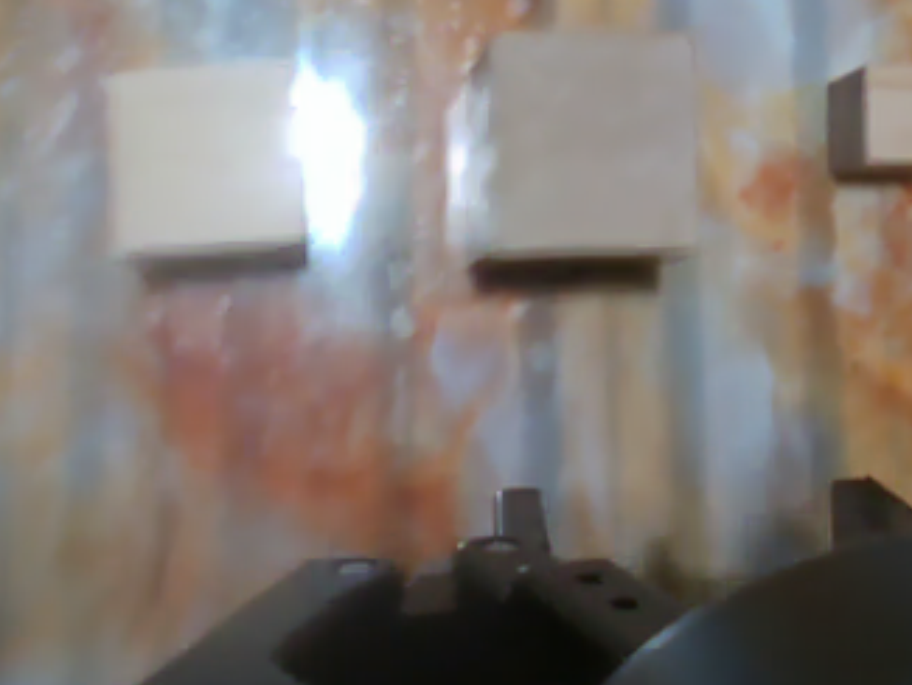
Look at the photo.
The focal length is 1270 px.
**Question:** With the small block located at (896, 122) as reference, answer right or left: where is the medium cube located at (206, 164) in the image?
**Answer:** left

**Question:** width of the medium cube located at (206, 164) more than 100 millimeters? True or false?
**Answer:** false

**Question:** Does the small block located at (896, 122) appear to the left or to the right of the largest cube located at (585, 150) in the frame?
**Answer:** right

